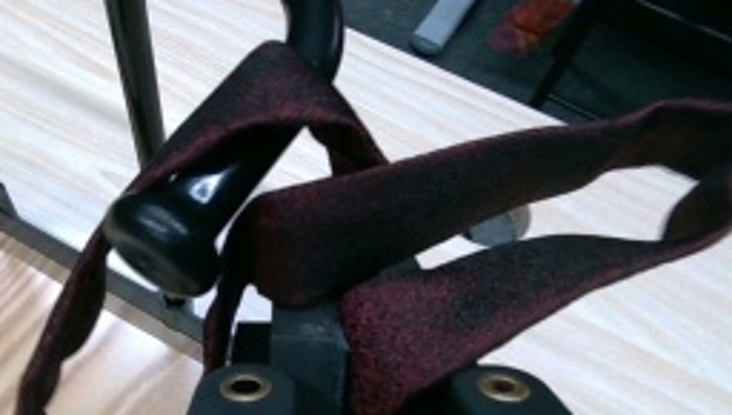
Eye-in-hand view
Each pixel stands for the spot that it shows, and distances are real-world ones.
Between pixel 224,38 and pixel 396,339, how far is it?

31.6 centimetres.

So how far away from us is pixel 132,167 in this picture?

29.6 centimetres.

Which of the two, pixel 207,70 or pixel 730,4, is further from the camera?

Pixel 730,4.

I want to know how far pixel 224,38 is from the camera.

36.3 centimetres.

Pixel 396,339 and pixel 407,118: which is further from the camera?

Pixel 407,118.

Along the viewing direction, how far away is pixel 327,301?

9.0 centimetres.

